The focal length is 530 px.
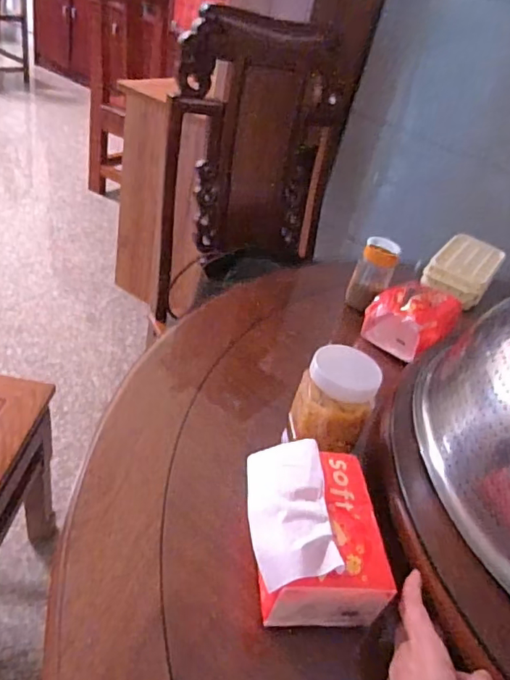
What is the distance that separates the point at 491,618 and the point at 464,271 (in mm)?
633

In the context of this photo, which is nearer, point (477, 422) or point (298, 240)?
point (477, 422)

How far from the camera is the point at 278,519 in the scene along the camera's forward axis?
391 millimetres

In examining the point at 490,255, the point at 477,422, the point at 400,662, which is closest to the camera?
the point at 400,662

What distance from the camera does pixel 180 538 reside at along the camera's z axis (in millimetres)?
441

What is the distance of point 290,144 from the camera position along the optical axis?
118.2 cm

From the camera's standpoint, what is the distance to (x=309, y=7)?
133.9 centimetres

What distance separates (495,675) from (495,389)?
229mm

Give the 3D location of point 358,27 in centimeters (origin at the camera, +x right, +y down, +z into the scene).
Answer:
(29.1, -87.0, 150.0)

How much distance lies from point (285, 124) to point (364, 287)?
52.6cm

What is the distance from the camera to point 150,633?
374 millimetres

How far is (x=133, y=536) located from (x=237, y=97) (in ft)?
3.064

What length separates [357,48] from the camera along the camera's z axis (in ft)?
5.087

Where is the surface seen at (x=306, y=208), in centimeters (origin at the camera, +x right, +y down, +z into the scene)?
(12.5, -31.8, 129.6)

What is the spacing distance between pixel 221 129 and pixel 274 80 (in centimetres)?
14.5

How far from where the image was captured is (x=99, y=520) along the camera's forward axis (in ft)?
1.418

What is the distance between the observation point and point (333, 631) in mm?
414

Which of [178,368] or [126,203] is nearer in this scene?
[178,368]

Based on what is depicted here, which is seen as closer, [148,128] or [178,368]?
[178,368]

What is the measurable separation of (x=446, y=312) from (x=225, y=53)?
0.669 meters

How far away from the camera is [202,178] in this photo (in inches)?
44.89

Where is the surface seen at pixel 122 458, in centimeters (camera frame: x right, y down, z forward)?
(-12.3, 11.1, 48.6)

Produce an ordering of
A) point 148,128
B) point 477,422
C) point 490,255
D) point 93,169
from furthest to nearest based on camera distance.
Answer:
point 93,169
point 148,128
point 490,255
point 477,422
